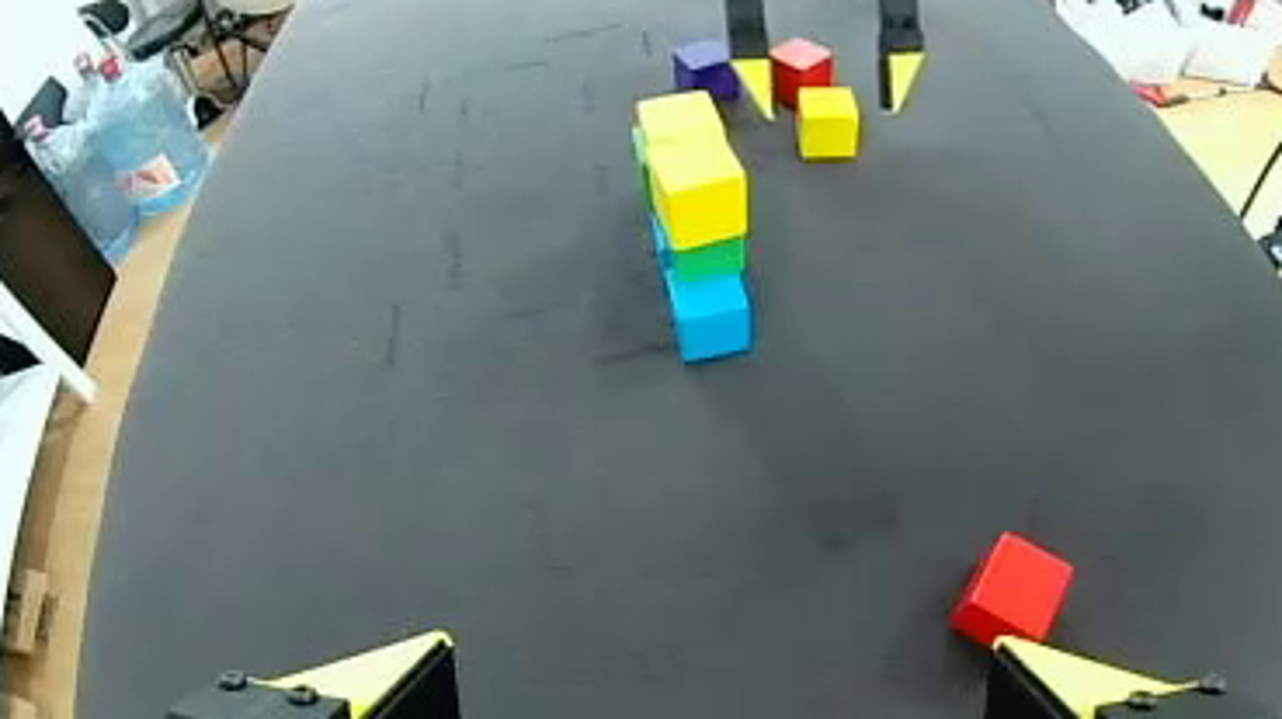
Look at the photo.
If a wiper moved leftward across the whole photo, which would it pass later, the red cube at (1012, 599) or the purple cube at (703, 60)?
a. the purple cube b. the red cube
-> a. the purple cube
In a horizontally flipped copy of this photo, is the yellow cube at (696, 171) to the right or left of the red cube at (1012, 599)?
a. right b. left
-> a. right
